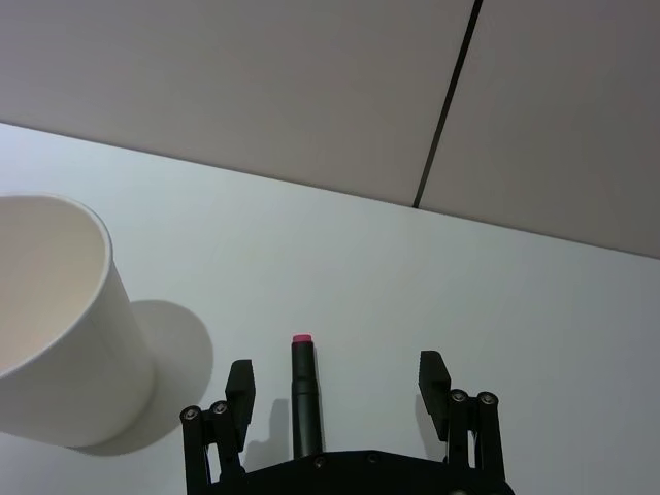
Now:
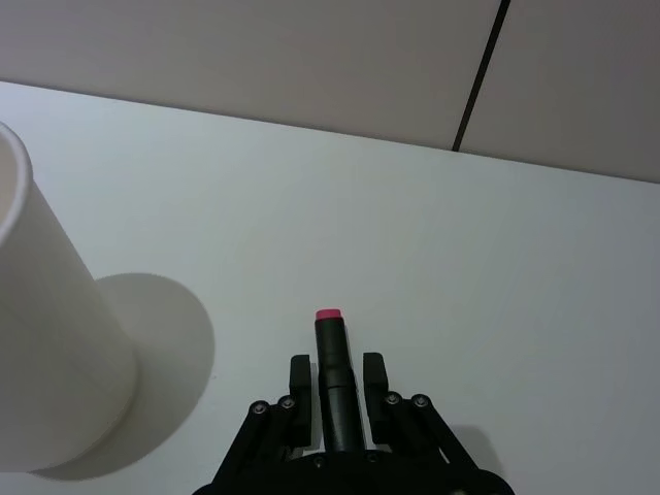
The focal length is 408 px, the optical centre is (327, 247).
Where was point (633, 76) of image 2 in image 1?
[543, 161]
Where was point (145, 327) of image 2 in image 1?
[160, 342]
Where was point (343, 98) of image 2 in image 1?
[325, 161]
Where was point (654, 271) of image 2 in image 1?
[563, 311]
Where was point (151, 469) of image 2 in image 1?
[163, 449]
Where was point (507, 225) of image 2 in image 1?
[451, 270]
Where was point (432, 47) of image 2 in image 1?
[393, 130]
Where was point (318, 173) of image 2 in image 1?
[302, 222]
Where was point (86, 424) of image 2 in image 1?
[120, 411]
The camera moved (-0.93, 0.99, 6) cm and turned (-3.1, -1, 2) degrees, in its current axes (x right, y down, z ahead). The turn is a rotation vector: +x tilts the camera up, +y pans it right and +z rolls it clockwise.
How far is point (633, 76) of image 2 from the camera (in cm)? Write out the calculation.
Match in image 1: (543, 161)
Lens distortion: small
Without the rotation = (543, 161) rotated by (3.1, 1, -2) degrees = (552, 129)
Disparity in x = 552 - 633 = -81 px
Pixels from centre = 552 - 327 = 225 px
Depth = (focal length · move right - pixels from centre · move ahead) / disparity = (408 · (-0.93) - 225 · 6) / (-81) = (-379.44 - 1350) / (-81) = -1729.44 / (-81) = 21.4 cm
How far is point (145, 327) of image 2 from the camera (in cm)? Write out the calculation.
Match in image 1: (160, 342)
Lens distortion: small
Without the rotation = (160, 342) rotated by (3.1, 1, -2) degrees = (173, 324)
Disparity in x = 173 - 145 = 28 px
Pixels from centre = 173 - 327 = -154 px
Depth = (focal length · move right - pixels from centre · move ahead) / disparity = (408 · (-0.93) - (-154) · 6) / 28 = (-379.44 - (-924)) / 28 = 544.56 / 28 = 19.4 cm
